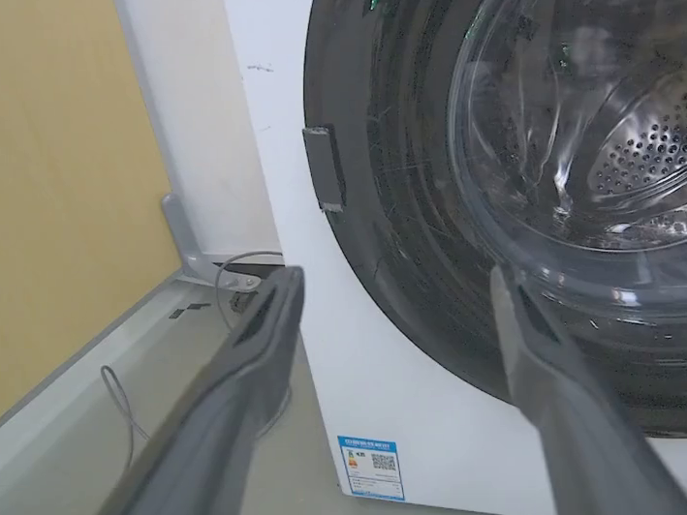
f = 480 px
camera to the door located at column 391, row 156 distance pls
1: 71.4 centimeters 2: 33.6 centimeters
2
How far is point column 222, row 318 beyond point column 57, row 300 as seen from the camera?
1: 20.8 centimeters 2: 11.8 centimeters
1
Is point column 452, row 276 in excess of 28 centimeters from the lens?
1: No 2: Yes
2
